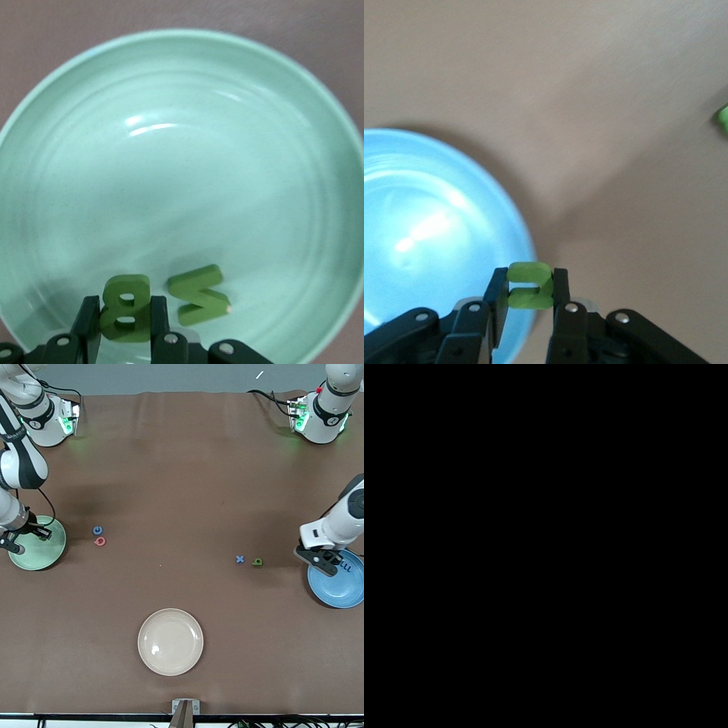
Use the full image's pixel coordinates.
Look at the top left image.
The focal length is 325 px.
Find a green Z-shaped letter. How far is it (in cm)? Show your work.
Location: (198, 295)
Endpoints: (191, 271), (206, 320)
Size in pixels = sqrt((206 - 191)**2 + (320 - 271)**2) = 51 px
True size ~ 3.1 cm
Distance from the camera = focal length * true size / size in pixels = 325 * 3.1 / 51 = 19.8 cm
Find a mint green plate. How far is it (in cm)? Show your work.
Location: (168, 161)
Endpoints: (169, 311), (193, 31)
Size in pixels = sqrt((193 - 169)**2 + (311 - 31)**2) = 281 px
True size ~ 15.0 cm
Distance from the camera = focal length * true size / size in pixels = 325 * 15.0 / 281 = 17.3 cm
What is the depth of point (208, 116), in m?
0.169
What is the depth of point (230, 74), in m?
0.156
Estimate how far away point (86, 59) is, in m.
0.142
